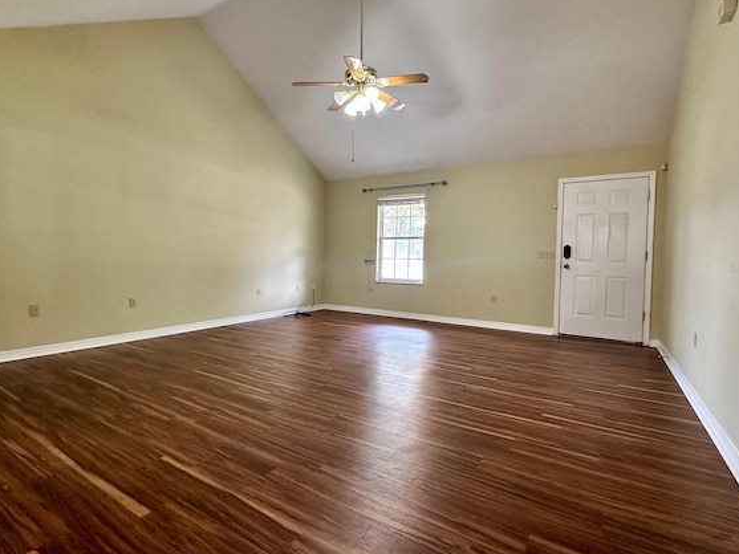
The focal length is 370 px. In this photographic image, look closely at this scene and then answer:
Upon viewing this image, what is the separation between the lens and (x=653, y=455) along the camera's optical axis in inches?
79.5

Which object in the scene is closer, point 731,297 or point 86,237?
point 731,297

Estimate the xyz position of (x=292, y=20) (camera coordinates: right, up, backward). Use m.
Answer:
(-0.90, 2.98, -4.22)

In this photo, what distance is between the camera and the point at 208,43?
4.71m

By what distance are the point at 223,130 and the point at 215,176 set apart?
67 centimetres

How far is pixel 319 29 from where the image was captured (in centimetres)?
422

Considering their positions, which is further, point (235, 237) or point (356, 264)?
point (356, 264)

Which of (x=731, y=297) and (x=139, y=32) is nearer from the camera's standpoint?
(x=731, y=297)

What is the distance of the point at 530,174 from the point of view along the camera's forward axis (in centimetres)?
528

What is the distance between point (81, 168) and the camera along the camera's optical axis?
3682 millimetres

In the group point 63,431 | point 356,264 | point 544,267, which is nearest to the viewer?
point 63,431

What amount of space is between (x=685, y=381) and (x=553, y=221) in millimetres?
2578

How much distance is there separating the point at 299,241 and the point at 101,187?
3.18m

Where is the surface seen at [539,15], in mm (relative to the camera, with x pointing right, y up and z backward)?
(1598, 2484, -3529)

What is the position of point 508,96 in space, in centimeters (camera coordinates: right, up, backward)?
(165, 217, -446)

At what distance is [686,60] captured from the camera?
11.7 feet

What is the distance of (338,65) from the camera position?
456 cm

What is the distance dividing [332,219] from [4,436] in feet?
18.6

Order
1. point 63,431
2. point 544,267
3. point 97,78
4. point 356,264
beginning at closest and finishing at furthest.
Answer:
point 63,431, point 97,78, point 544,267, point 356,264

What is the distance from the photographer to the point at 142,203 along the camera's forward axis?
4.23 m

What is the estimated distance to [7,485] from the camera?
1.55m

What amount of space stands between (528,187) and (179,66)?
190 inches

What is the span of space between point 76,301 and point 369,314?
4.22m
